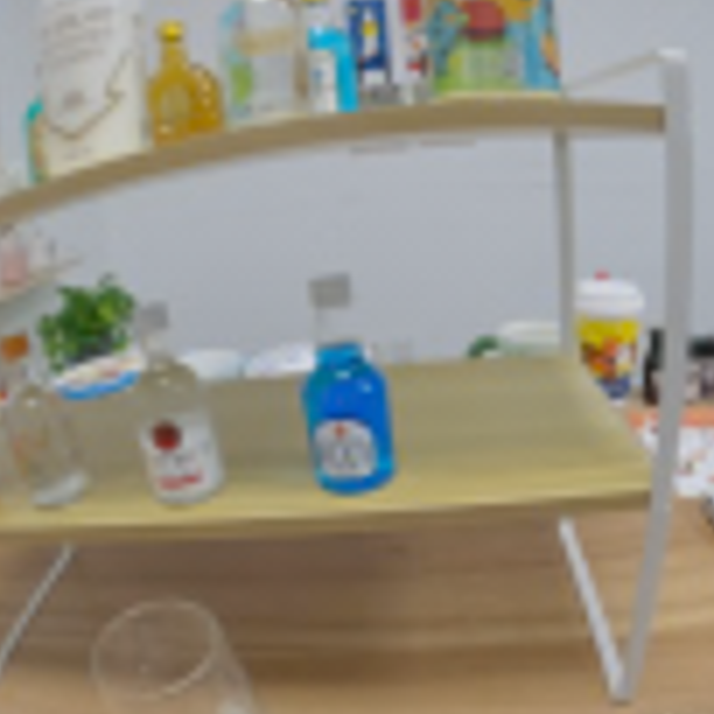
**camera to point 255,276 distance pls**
2.14 metres

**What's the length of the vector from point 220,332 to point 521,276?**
1.09 metres

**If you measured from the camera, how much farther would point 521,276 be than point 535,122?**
1.84 metres

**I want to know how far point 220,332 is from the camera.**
2.22 metres

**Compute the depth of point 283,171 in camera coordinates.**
2.01 metres

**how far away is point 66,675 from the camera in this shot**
0.38 metres

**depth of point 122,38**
0.24 metres

